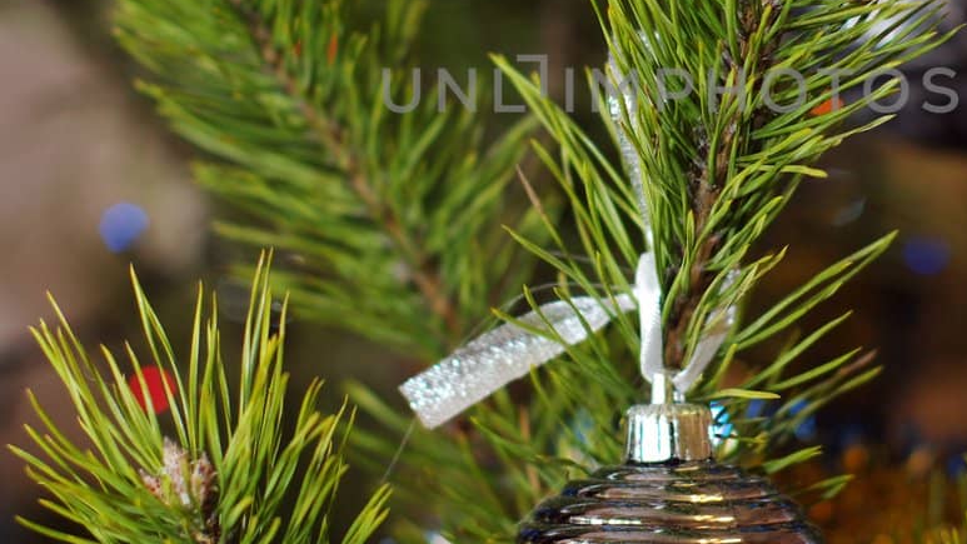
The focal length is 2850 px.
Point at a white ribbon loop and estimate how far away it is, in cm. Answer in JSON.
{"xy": [572, 327], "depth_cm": 52.2}
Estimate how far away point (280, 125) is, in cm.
58.5
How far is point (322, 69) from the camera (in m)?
0.576
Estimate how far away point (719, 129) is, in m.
0.469
